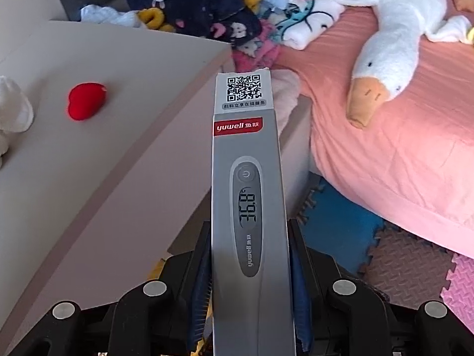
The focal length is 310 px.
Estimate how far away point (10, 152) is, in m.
0.28
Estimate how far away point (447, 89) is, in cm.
62.2
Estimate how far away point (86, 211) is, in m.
0.23
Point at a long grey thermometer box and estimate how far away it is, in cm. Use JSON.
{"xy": [251, 288], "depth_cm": 9.1}
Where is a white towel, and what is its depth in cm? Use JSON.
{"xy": [3, 110], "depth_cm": 27.3}
